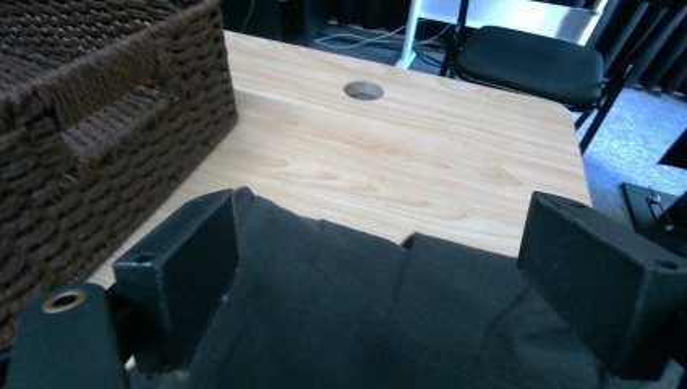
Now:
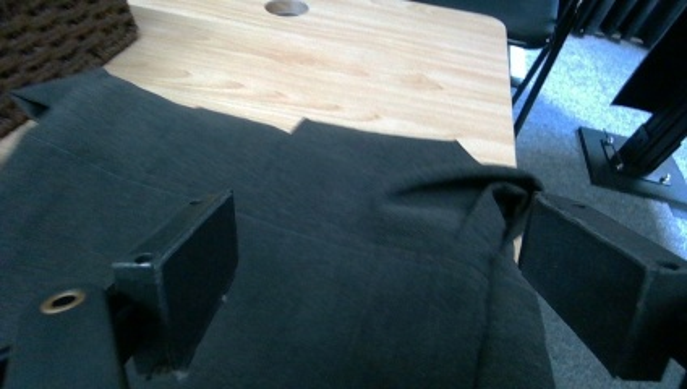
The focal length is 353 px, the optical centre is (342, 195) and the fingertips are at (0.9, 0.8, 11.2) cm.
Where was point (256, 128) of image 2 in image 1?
[376, 244]
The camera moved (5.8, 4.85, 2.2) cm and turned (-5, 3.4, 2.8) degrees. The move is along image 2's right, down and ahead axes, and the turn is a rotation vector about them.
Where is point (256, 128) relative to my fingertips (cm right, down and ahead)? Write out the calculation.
Match in image 1: (376, 244)
Lens distortion: small
Without the rotation = (376, 244) rotated by (5, -3.4, -2.8) degrees = (356, 212)
Disparity in x = 356 - 256 = 100 px
Pixels from centre = 356 - 342 = 14 px
Depth = (focal length * move right - pixels from centre * move ahead) / disparity = (353 * 5.8 - 14 * 2.2) / 100 = (2047.4 - 30.8) / 100 = 2016.6 / 100 = 20.2 cm
Right of the camera = (x - centre x) * depth / focal length = (256 - 342) * 20.2 / 353 = -4.9 cm
Down from the camera = (y - centre y) * depth / focal length = (128 - 195) * 20.2 / 353 = -3.8 cm
From the fingertips = (right, down, depth) - fingertips = (-4.9, -3.8, 20.2) - (0.9, 0.8, 11.2) = (-5.8, -4.6, 9.0) cm
Between the fingers? no
